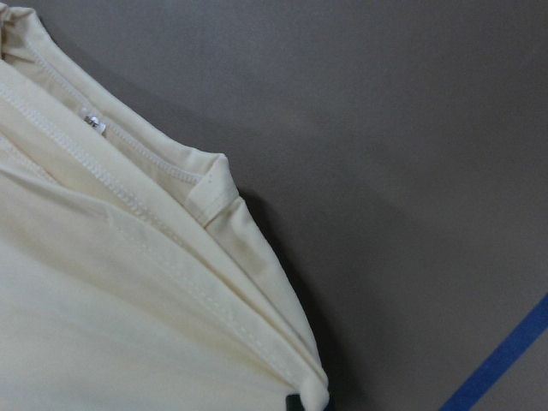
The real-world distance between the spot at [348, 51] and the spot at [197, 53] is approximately 80 mm.
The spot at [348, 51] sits 201 mm from the camera.
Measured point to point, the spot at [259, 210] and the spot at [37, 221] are 117 mm apart.
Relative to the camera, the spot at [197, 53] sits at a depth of 214 mm.
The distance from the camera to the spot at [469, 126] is 191 mm.
